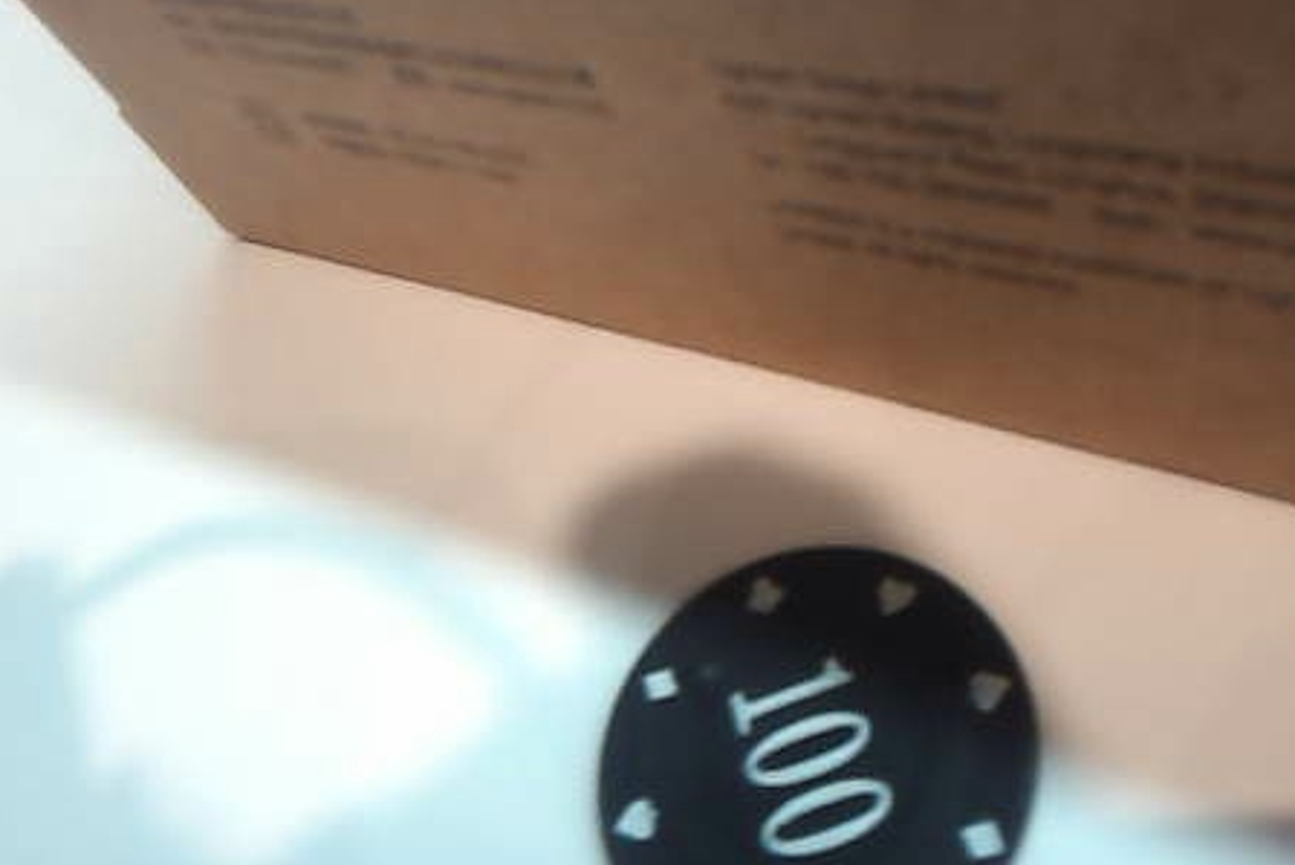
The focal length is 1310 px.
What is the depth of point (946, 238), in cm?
10.4
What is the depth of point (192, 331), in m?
0.16
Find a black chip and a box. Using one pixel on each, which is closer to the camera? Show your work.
Black chip: pixel (822, 753), depth ≈ 11.1 cm
Box: pixel (1201, 131), depth ≈ 8.2 cm
Compare the depths: 8.2 < 11.1
Answer: box
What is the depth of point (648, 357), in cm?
13.9
